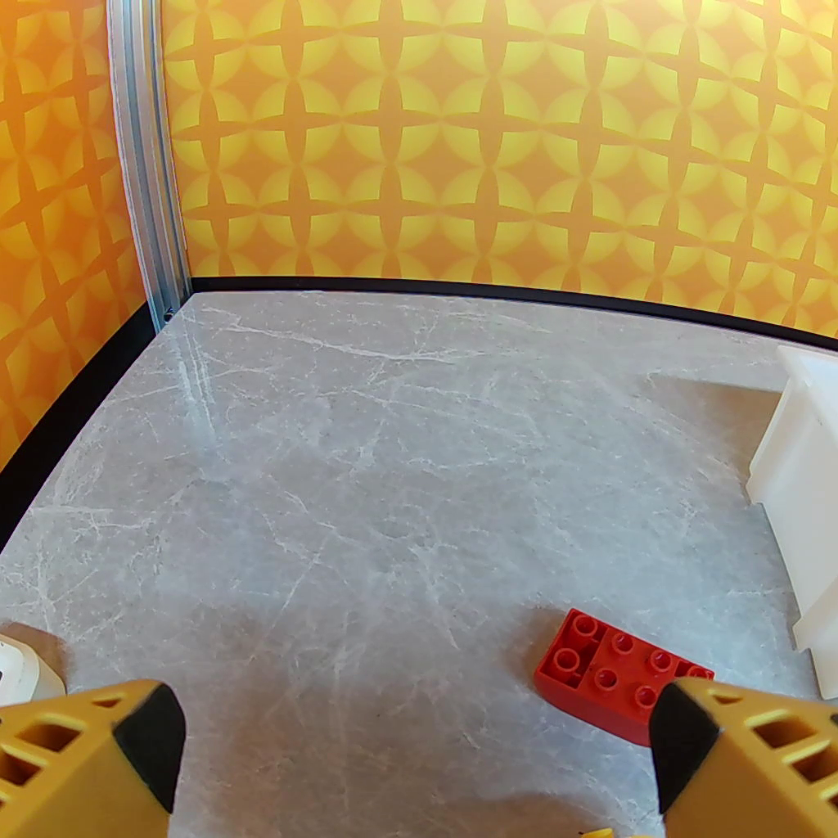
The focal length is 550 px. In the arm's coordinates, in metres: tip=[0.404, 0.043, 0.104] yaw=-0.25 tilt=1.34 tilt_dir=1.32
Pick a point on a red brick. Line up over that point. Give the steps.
Red brick: pixel (623, 679)
Going straight down, the gripper lands at: (384, 797)
Error right in the picture ≈ 0.084 m
Error up in the picture ≈ 0.030 m
Picture right, in the arm's axes = (cos(yaw), sin(yaw)) = (cos(-0.25), sin(-0.25)) = (0.969, -0.247)
Picture up, in the arm's axes = (-sin(yaw), cos(yaw)) = (0.247, 0.969)
Move = error right · picture right + error up · picture up = 0.084 · (0.969, -0.247) + 0.030 · (0.247, 0.969) = (0.089, 0.008) m
Goal = tip + move = (0.404, 0.043) + (0.089, 0.008) = (0.493, 0.051) m
Distance to move = √(0.089² + 0.008²) = 0.089 m
Lined up before the move (within 0.02 m)? 0.089 ≥ 0.02, so no
